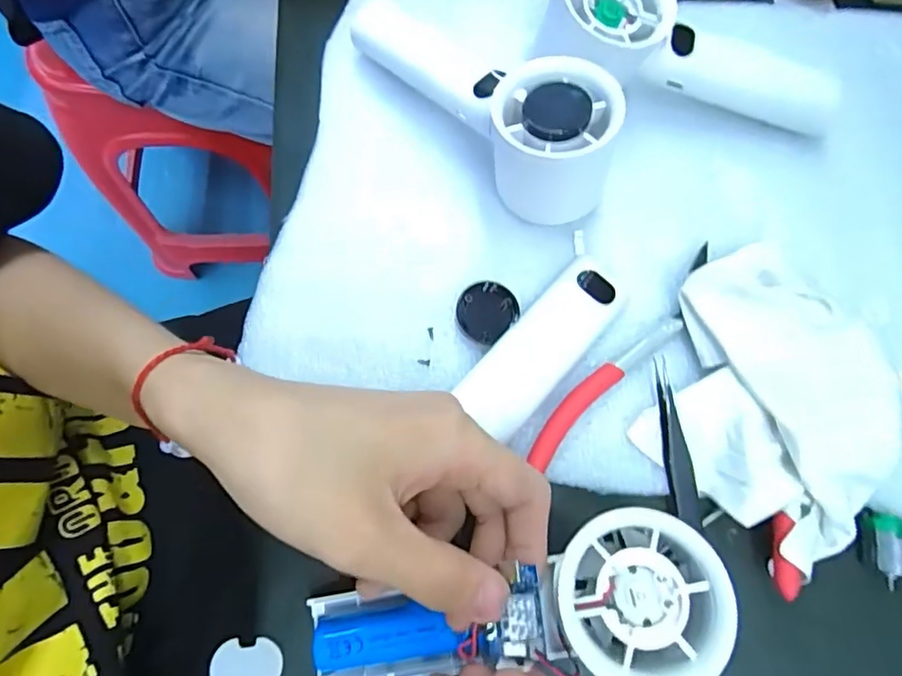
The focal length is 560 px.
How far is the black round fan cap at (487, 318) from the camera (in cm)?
26.7
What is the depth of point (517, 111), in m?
0.250
